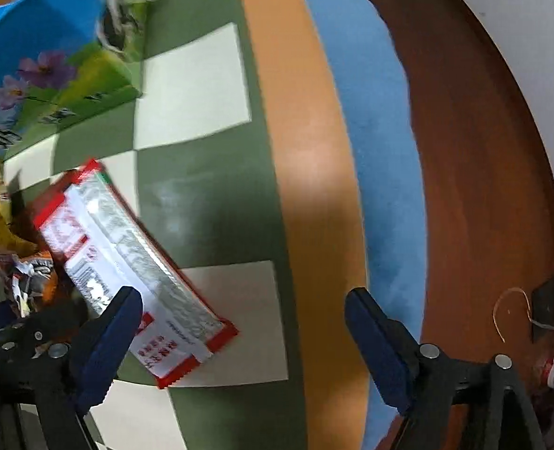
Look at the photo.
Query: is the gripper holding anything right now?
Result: No, the jaws are open with nothing gripped between them.
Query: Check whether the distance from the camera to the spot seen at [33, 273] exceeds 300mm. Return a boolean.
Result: false
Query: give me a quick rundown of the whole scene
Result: An open black gripper is over a green and white checkered surface with an orange-tan stripe and a blue border, next to a brown area on the right. A packet with red edges and a pale back lies at the left, with some shiny wrappers partly in view beside it. A colorful box or bag with flowers on it sits in the top left corner.
